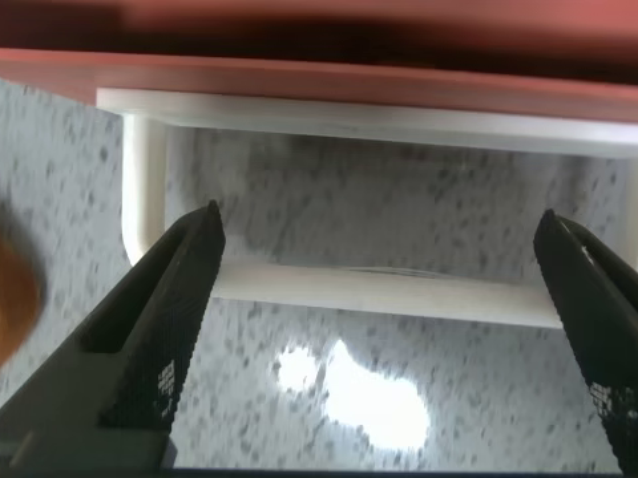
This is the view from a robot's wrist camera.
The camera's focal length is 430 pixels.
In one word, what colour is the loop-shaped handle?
White
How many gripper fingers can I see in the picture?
There are two gripper fingers in view.
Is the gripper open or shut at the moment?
It's open
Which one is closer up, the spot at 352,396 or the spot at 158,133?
the spot at 158,133
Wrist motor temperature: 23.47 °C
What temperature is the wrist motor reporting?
The wrist motor is reporting 23.47 °C.
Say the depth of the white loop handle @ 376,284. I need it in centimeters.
12.7 centimeters
